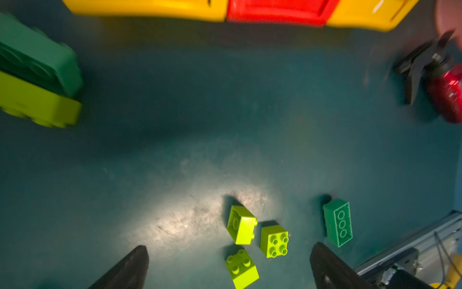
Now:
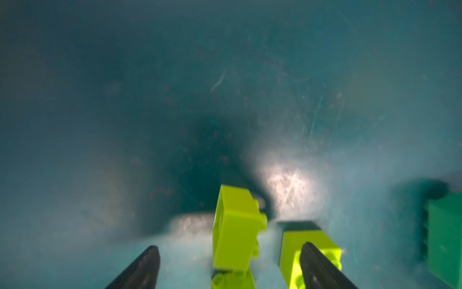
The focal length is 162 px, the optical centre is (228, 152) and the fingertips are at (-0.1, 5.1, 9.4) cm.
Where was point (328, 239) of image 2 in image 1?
[282, 229]
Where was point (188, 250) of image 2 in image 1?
[213, 243]
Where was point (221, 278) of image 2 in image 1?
[232, 257]
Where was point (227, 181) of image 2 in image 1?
[234, 203]
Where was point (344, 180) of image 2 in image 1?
[287, 198]
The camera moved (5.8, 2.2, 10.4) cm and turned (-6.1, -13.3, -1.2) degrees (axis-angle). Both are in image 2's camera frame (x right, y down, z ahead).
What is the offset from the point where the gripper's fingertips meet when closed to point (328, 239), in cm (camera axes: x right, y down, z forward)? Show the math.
In image 1: (282, 229)
Lens distortion: small, but non-square pixels can throw off triangulation
Estimated depth ≈ 11.3 cm
Right of the camera ≈ 7.0 cm
Down from the camera ≈ 5.6 cm
From the fingertips = (right, down, depth) − fingertips = (7.0, 5.6, 11.3) − (-0.1, 5.1, 9.4) = (7.1, 0.5, 1.9) cm
Would the fingertips close on that exact spot? no
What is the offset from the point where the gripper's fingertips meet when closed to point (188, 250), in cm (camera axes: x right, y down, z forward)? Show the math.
In image 1: (213, 243)
Lens distortion: small
Without the rotation = (213, 243) rotated by (6.1, 13.3, 1.2) degrees = (249, 222)
Disparity in x = 249 − 188 = 61 px
Pixels from centre = 249 − 228 = 21 px
Depth = (focal length × move right − pixels from centre × move ahead) ÷ disparity = (162 × 5.8 − 21 × 10.4) ÷ 61 = (939.6 − 218.4) ÷ 61 = 721.2 ÷ 61 = 11.8 cm
Right of the camera ≈ -2.9 cm
Down from the camera ≈ 6.6 cm
From the fingertips = (right, down, depth) − fingertips = (-2.9, 6.6, 11.8) − (-0.1, 5.1, 9.4) = (-2.8, 1.5, 2.4) cm
Would the fingertips close on that exact spot? no
